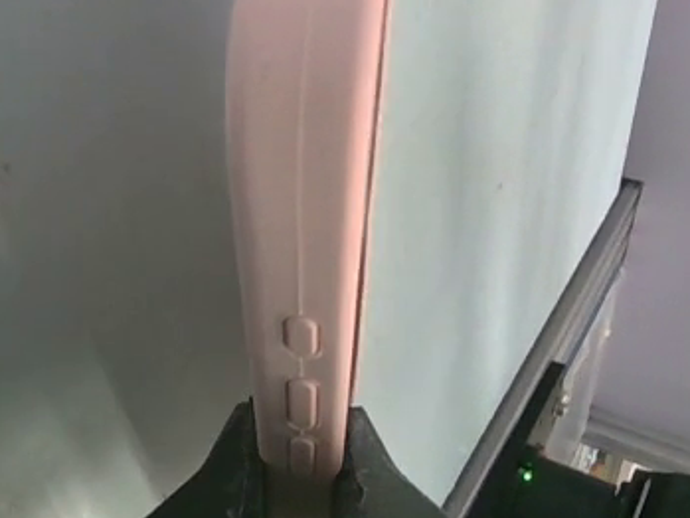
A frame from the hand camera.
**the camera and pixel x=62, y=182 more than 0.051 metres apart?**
Yes

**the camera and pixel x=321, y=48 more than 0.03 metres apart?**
Yes

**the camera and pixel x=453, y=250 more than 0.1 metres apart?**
Yes

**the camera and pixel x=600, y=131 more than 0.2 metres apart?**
Yes

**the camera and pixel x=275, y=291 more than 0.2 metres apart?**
No

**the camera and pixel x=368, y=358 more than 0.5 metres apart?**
No

